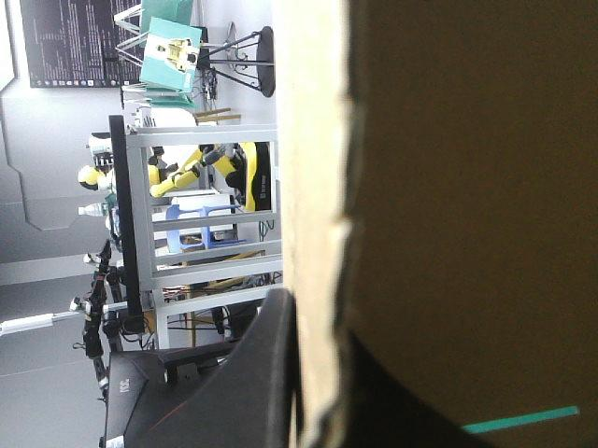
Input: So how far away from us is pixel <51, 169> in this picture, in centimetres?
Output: 494.1
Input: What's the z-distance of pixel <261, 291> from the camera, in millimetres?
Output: 2089
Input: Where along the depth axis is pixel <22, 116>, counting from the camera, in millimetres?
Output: 4829
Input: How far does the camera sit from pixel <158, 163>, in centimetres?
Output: 344.1
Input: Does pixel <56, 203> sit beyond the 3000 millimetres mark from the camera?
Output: Yes.
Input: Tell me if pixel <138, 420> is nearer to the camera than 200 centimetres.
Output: Yes.
